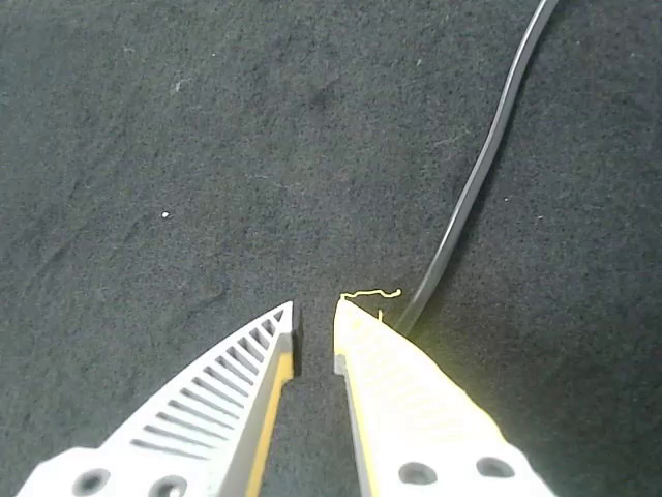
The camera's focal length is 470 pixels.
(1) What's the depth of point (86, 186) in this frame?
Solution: 18.2 centimetres.
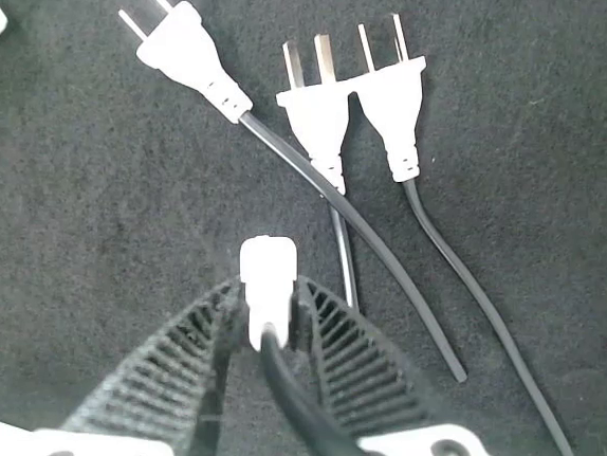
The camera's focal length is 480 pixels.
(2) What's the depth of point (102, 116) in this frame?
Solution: 17.3 centimetres.
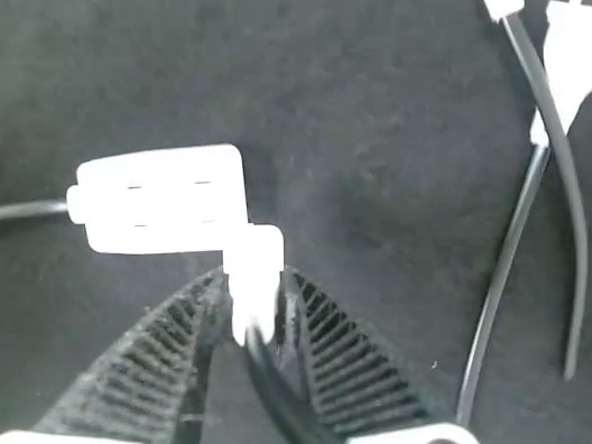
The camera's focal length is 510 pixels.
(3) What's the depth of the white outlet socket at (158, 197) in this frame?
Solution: 15.2 centimetres.
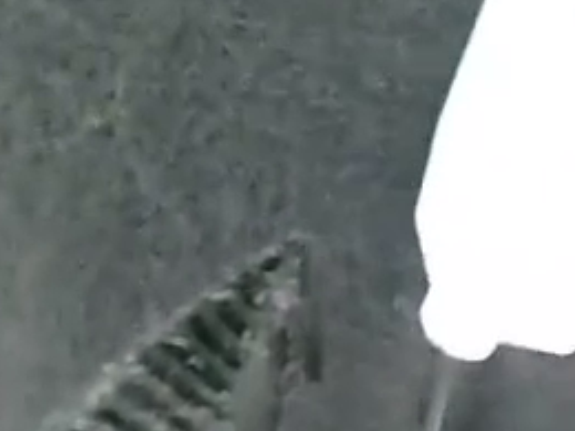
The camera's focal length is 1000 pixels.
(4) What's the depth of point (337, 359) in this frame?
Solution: 14.6 centimetres.
